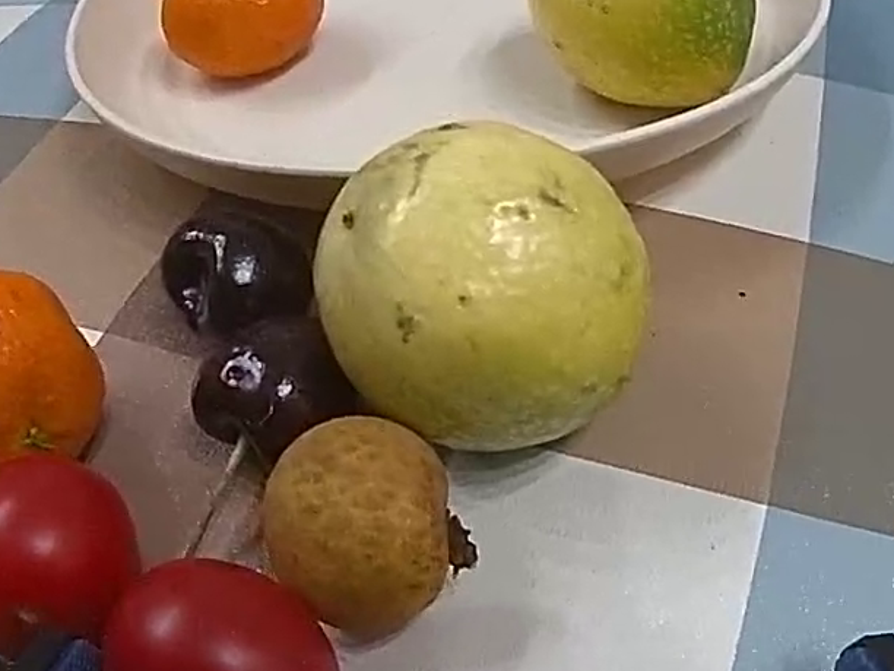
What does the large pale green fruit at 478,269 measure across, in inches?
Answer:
About 1.8 in across.
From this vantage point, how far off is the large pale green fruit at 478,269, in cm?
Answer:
Depth: 11.1 cm.
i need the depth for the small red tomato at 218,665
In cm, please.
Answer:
About 10.0 cm.
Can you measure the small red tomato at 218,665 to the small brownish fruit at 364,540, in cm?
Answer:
Estimated: 2.5 cm.
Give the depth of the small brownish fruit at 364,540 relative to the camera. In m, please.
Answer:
0.112 m, roughly.
